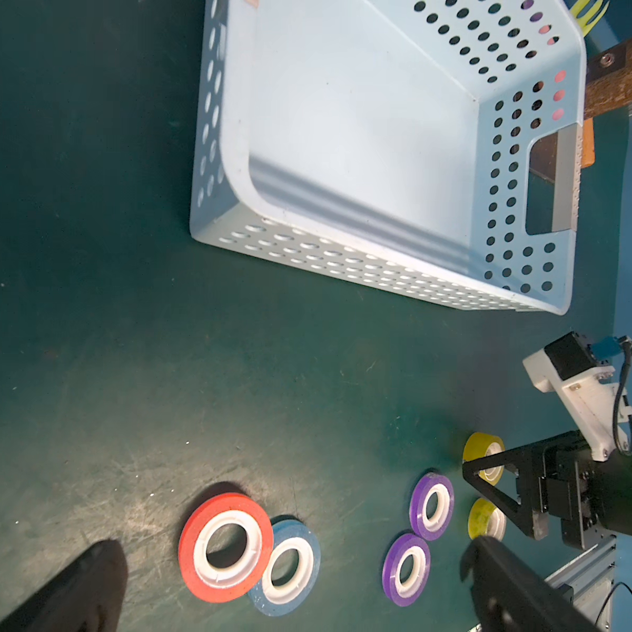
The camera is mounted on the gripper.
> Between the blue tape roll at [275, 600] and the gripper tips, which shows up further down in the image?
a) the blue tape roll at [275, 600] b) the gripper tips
a
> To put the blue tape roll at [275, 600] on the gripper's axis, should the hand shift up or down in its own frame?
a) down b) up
a
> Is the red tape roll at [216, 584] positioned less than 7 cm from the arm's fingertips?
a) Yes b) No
b
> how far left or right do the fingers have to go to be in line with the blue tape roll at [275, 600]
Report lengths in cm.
left 1.6 cm
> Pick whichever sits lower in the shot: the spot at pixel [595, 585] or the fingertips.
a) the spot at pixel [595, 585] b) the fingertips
a
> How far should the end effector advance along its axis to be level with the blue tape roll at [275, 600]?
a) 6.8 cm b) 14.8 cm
a
